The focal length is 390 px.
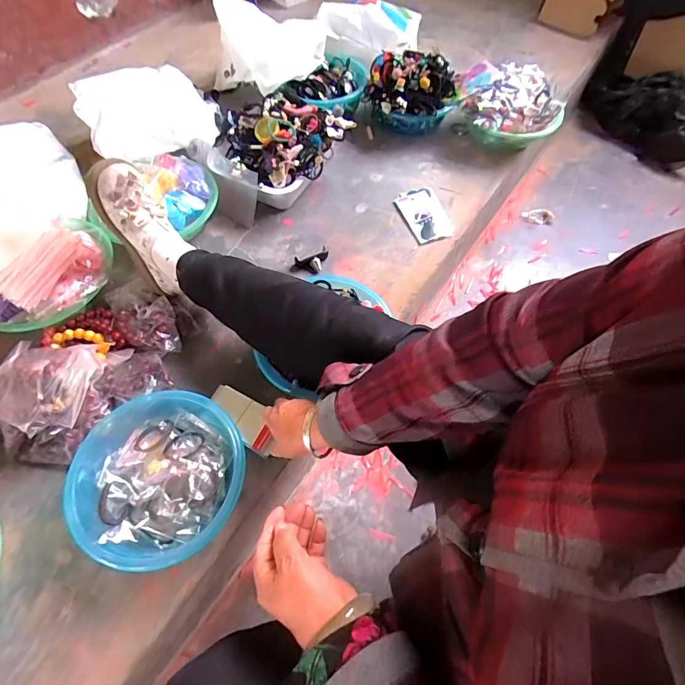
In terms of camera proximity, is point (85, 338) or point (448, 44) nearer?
point (85, 338)

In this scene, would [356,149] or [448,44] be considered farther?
[448,44]

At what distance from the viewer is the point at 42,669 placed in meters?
0.479

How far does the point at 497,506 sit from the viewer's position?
23.7cm

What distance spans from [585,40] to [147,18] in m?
1.367

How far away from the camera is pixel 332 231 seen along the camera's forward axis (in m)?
0.835

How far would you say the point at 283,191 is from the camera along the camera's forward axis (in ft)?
2.629

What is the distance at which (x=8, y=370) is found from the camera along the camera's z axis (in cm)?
56.6

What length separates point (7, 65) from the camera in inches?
39.56

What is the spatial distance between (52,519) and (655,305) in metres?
0.714

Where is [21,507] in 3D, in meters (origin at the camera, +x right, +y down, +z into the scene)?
(-0.447, 0.230, 0.550)

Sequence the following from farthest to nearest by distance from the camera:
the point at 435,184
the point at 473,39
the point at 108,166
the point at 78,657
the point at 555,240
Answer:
the point at 473,39 → the point at 555,240 → the point at 435,184 → the point at 108,166 → the point at 78,657

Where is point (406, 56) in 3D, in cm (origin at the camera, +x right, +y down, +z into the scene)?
(14.3, -64.0, 88.4)

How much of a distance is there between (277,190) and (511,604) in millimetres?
769

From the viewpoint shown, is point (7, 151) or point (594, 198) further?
point (594, 198)

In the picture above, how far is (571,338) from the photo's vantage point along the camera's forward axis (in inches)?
10.04

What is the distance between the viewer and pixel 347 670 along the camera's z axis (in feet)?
0.907

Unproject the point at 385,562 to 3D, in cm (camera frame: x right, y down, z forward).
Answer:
(7.8, 39.7, 71.3)

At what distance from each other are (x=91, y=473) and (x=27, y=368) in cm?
17.8

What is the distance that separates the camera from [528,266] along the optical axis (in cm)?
102.1

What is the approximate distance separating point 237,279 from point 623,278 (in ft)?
1.525

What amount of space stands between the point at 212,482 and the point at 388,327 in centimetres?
32.5

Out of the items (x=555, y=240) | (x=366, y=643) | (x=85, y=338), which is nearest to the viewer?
(x=366, y=643)
